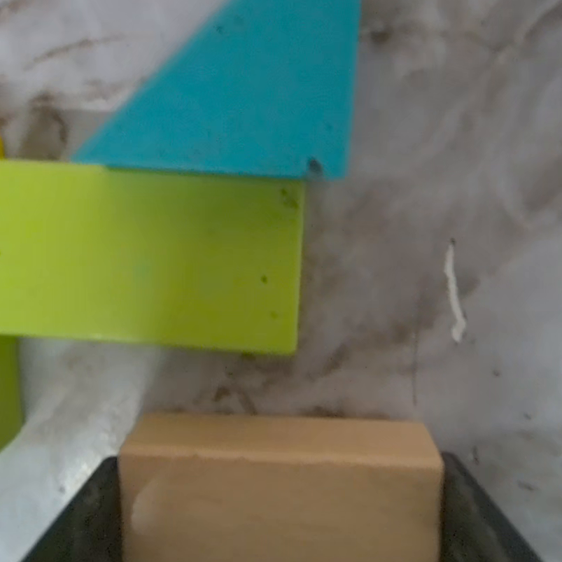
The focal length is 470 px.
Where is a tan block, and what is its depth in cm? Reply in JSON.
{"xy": [277, 514], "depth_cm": 8.4}
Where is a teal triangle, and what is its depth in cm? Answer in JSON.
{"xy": [244, 106], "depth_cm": 6.7}
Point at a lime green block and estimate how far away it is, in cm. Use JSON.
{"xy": [109, 255], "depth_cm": 8.3}
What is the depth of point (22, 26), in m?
0.096
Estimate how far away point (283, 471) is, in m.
0.084
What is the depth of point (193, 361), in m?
0.099
